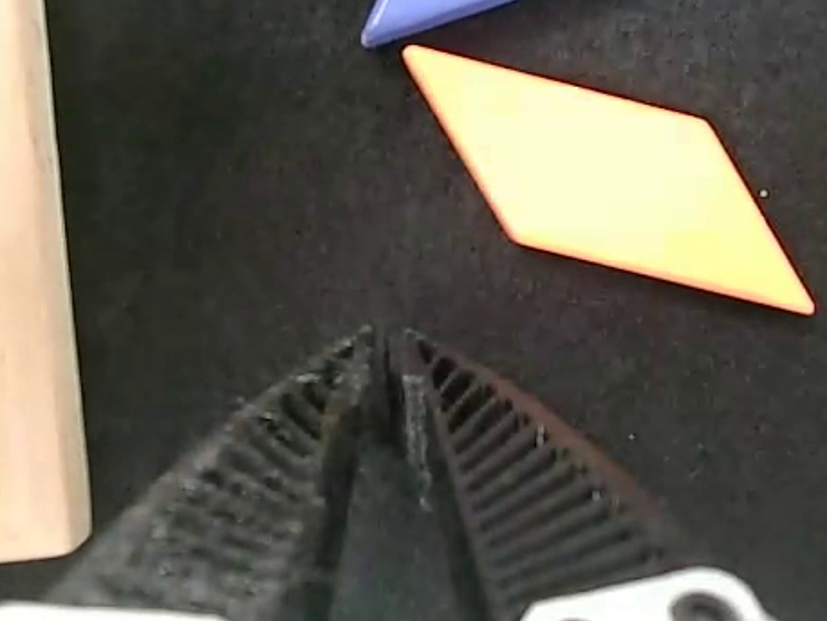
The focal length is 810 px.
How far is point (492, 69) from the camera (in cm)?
13.0
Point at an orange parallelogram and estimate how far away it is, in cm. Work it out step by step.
Pixel: (593, 177)
Edges: (588, 261), (628, 102)
Size in the image = √((628 − 588)² + (261 − 102)²) = 164 px
True size ≈ 2.6 cm
Distance = focal length × true size ÷ size in the image = 810 × 2.6 ÷ 164 = 12.8 cm
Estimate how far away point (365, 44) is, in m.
0.131
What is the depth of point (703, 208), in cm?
13.1
